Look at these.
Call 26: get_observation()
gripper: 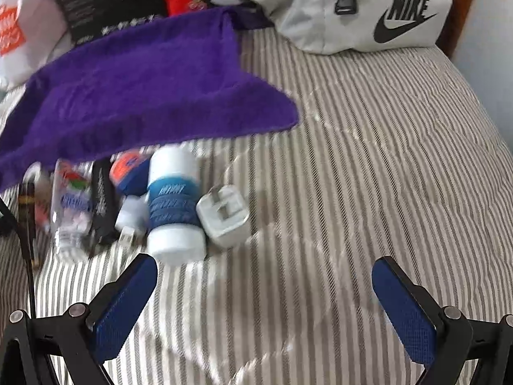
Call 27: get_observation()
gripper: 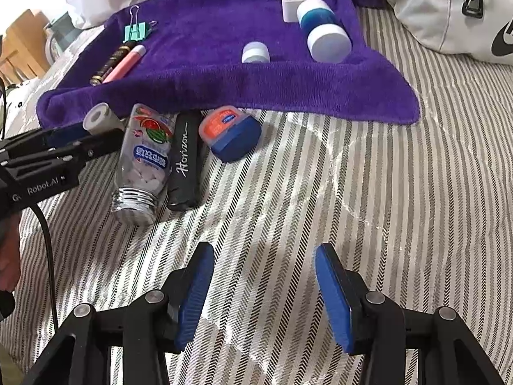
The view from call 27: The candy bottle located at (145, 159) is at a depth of 14.8 centimetres.
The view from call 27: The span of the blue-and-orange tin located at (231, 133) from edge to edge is 4.1 centimetres.
